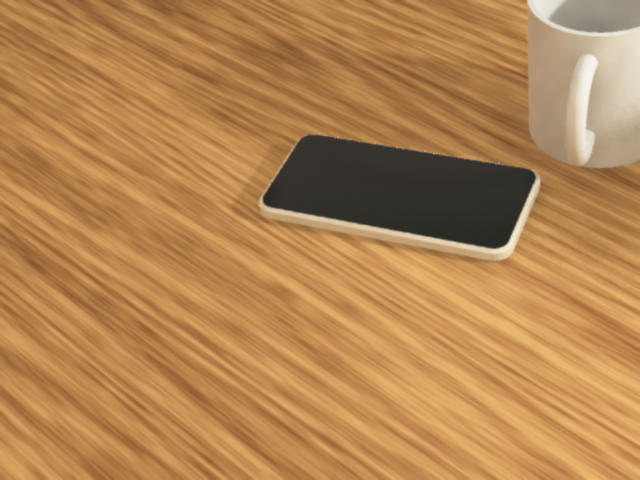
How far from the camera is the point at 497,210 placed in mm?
659

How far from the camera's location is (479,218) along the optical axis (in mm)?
656

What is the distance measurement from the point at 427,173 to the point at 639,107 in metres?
0.117

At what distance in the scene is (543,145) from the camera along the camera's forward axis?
699 mm

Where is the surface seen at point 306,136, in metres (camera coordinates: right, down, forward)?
(-0.008, -0.060, 0.726)

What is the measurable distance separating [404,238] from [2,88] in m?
0.313

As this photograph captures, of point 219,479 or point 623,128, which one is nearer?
point 219,479

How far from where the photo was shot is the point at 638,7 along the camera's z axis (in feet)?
2.267

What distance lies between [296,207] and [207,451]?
0.525ft

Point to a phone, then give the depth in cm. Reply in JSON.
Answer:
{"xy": [403, 196], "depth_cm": 67.7}

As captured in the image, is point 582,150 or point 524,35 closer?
point 582,150

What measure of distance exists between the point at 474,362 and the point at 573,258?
0.279 feet

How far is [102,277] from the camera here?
0.671 meters

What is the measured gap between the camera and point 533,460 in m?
0.550

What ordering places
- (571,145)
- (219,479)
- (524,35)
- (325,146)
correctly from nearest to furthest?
(219,479), (571,145), (325,146), (524,35)

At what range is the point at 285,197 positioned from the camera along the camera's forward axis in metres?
0.688

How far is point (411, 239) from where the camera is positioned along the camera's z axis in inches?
25.76

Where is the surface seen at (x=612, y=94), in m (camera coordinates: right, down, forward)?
(0.152, -0.075, 0.652)
